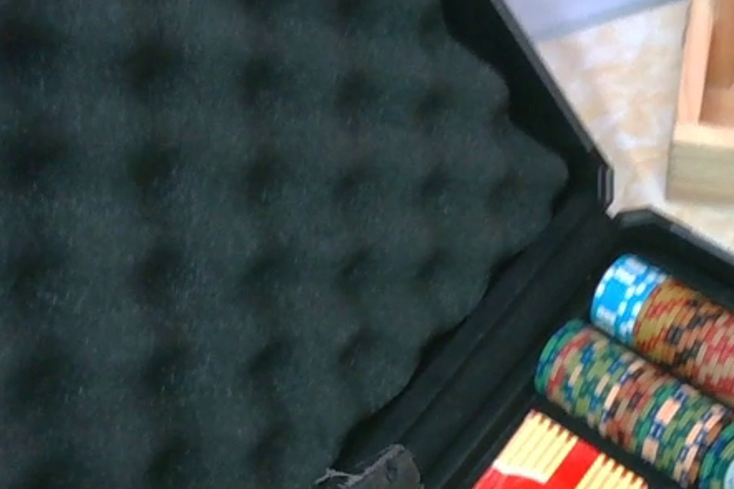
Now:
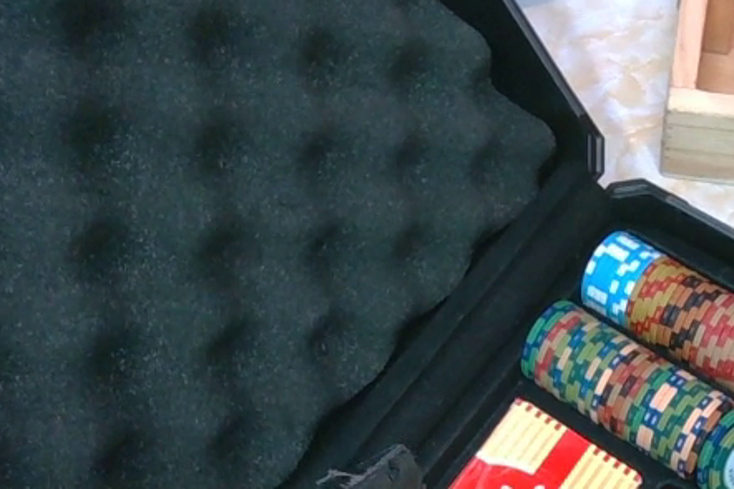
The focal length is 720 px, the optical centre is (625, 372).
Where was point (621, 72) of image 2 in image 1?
[629, 104]
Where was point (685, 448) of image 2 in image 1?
[687, 459]
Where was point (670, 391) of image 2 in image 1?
[674, 406]
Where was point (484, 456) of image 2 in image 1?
[499, 465]
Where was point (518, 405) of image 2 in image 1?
[532, 418]
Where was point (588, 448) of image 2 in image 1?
[598, 458]
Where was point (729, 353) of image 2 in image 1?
[729, 371]
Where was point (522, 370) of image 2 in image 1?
[535, 385]
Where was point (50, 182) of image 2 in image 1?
[116, 214]
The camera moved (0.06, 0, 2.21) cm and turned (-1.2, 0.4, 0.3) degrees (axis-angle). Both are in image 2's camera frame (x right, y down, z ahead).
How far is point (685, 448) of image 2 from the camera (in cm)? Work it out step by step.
In image 1: (687, 459)
Lens distortion: small
With the camera's turn undone = (687, 459) rotated by (1.2, -0.4, -0.3) degrees = (682, 443)
Shift in y = 443 - 448 = -5 px, too small to triangulate
Estimated depth: about 29.3 cm
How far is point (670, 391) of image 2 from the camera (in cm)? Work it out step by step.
In image 1: (674, 406)
Lens distortion: small
With the camera's turn undone = (674, 406) rotated by (1.2, -0.4, -0.3) degrees = (669, 391)
Shift in x = 669 - 670 = -1 px, too small to triangulate
Estimated depth: about 29.8 cm
